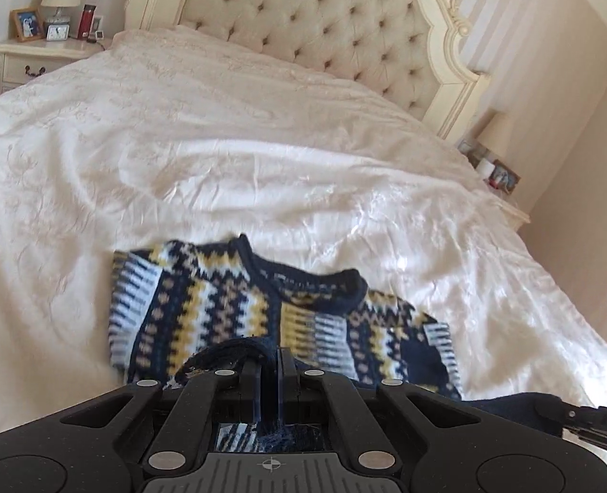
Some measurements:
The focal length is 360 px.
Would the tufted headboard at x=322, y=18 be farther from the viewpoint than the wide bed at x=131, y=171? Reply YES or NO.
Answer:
YES.
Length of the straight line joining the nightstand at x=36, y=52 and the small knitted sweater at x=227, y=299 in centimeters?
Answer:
155.2
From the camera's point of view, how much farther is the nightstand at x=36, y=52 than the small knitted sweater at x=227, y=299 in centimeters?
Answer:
65.2
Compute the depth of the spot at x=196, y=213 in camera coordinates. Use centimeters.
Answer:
46.7
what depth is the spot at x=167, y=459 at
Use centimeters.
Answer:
5.5
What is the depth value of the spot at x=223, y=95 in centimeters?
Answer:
98.1
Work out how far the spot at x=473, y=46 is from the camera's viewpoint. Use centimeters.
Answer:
157.1
